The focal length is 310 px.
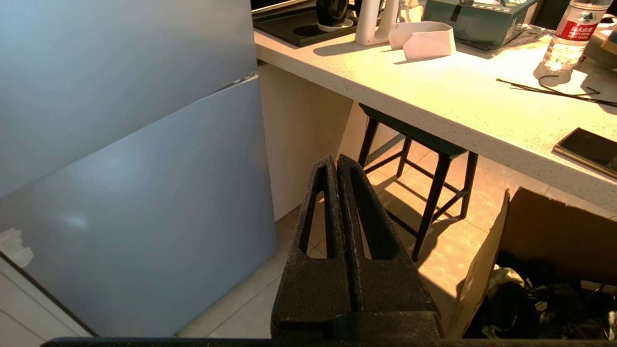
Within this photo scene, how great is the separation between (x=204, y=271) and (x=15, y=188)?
0.561 m

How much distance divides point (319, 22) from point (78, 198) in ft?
2.282

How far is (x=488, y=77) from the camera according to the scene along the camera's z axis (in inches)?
24.67

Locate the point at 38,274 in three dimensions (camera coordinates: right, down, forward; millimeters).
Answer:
(-534, 200, 606)

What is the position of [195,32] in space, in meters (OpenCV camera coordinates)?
(-0.221, -0.276, 0.602)

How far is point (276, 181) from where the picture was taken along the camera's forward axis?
1143 mm

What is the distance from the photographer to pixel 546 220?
102.5cm

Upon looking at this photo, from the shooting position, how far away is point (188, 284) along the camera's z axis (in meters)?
0.945

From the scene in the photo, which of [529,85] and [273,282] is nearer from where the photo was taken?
[529,85]

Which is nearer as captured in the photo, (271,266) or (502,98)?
(502,98)

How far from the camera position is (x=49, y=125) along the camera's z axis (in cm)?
50.5

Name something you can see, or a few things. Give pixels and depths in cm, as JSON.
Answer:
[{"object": "dark phone", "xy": [585, 150], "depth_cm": 44.2}]

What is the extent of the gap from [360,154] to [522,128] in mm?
779

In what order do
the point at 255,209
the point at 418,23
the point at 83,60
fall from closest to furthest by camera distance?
the point at 83,60 < the point at 418,23 < the point at 255,209

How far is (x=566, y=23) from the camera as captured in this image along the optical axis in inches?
23.90

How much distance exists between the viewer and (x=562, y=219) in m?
0.998

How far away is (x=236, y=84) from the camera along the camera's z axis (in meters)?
0.733

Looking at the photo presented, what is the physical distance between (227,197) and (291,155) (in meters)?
0.329
